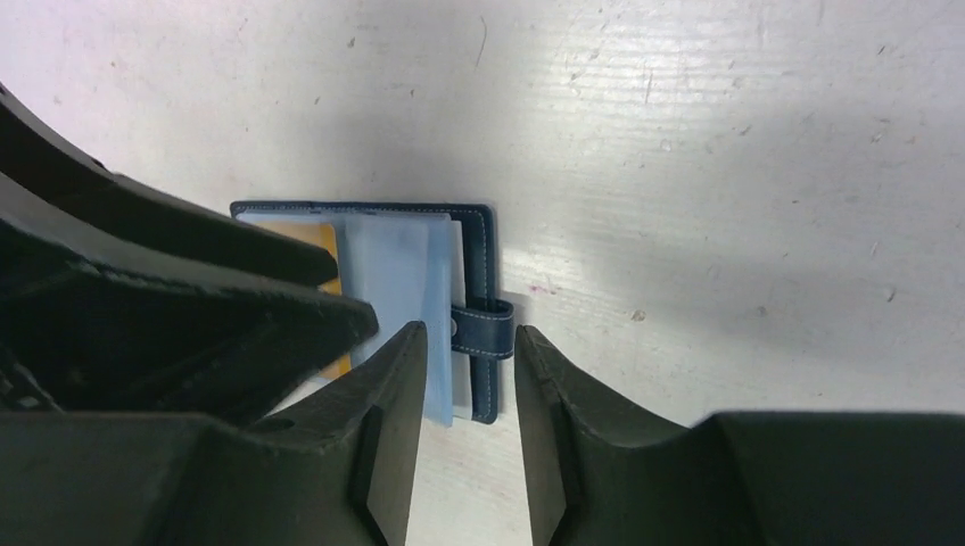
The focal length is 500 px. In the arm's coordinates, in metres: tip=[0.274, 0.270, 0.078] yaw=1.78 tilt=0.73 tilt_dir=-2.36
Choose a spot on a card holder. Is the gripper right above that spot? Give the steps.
Card holder: pixel (484, 321)
Going straight down, the gripper lands at: (544, 272)
Offset right in the image ≈ -0.021 m
Offset up in the image ≈ -0.020 m
Image right, in the arm's axes = (cos(yaw), sin(yaw)) = (cos(1.78), sin(1.78)) = (-0.208, 0.978)
Image up, in the arm's axes = (-sin(yaw), cos(yaw)) = (-0.978, -0.208)
Move = offset right * image right + offset up * image up = -0.021 * (-0.208, 0.978) + (-0.020) * (-0.978, -0.208) = (0.024, -0.016) m
New position = tip + move = (0.274, 0.270) + (0.024, -0.016) = (0.298, 0.254) m
Distance to move = sqrt(0.024^2 + (-0.016)^2) = 0.029 m
Lined up (within 0.02 m)? 0.029 >= 0.02, so no
